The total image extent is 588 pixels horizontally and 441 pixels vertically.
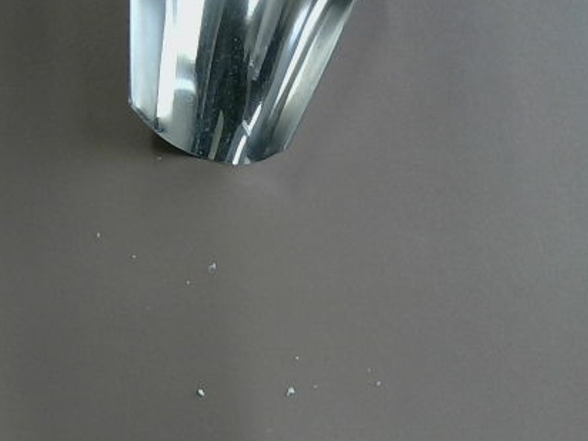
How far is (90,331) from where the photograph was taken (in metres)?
0.30

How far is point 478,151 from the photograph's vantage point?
0.29 metres

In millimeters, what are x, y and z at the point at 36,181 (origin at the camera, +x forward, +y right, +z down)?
(296, -116, -17)

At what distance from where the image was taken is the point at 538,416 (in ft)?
0.95

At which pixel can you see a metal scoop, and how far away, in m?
(246, 13), 0.269 m

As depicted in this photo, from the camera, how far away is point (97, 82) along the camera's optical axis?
0.29 metres

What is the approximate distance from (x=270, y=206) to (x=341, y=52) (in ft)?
0.25

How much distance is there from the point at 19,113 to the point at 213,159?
0.301 ft

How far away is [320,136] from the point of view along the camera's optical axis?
291 millimetres

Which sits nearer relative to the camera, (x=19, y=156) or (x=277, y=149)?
(x=277, y=149)

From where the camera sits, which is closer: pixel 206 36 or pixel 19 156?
pixel 206 36

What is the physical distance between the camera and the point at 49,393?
0.977 ft

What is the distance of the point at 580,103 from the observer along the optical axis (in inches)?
11.23

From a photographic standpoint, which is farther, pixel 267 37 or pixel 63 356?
pixel 63 356

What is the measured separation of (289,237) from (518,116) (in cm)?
11.3

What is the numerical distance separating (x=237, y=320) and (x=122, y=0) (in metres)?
0.15

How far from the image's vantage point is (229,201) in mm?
293

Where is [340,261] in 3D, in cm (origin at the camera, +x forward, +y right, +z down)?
(29.1, 2.0, 1.8)
